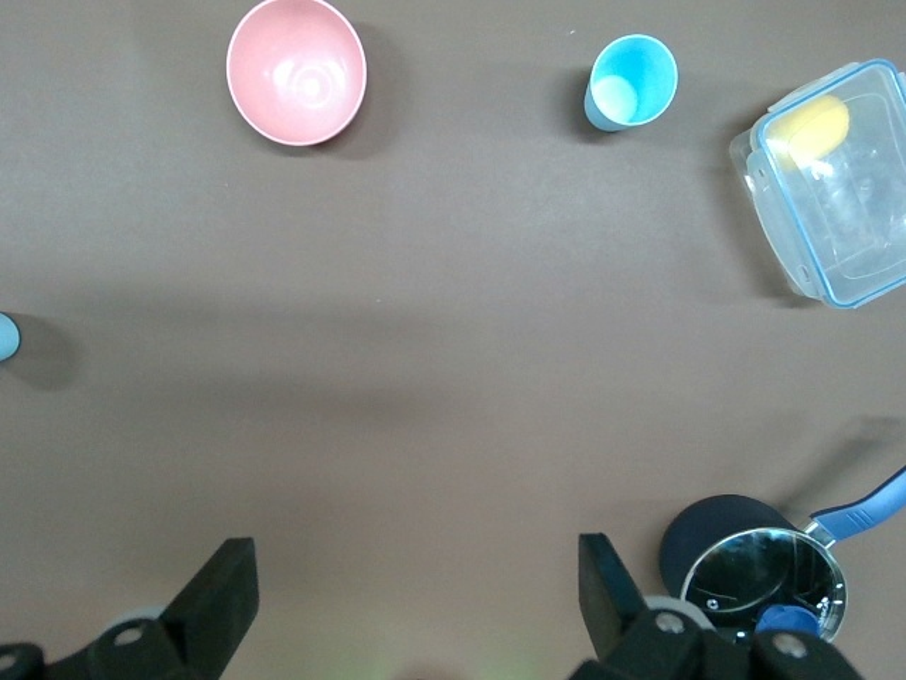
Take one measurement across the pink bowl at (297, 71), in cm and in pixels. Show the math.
Physical size: about 13.5 cm
Edges: (227, 72), (365, 72)
Size in pixels = 365 - 227 = 138 px
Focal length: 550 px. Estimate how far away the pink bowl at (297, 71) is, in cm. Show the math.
Depth = focal length * physical size / size in pixels = 550 * 13.5 / 138 = 53.8 cm
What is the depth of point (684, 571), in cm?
58.5
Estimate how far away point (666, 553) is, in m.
0.636
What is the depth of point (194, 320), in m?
0.617
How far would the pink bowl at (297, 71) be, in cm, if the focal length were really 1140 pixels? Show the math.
Depth = focal length * physical size / size in pixels = 1140 * 13.5 / 138 = 111.5 cm
